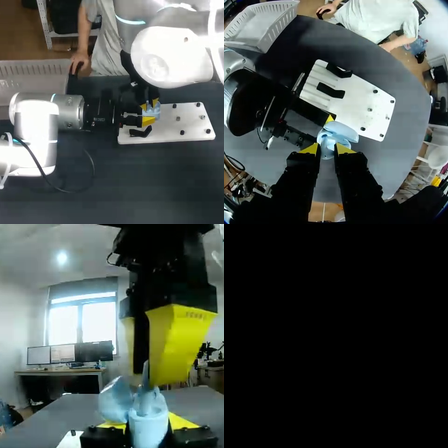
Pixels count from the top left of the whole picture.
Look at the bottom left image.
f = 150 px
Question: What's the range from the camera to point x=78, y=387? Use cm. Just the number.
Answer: 193.4

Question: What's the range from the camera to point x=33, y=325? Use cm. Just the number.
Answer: 306.3

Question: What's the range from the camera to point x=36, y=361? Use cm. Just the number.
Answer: 260.8

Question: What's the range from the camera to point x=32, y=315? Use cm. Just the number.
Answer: 304.8

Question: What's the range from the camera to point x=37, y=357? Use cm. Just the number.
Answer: 262.0

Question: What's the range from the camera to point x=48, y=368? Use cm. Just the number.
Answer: 252.7

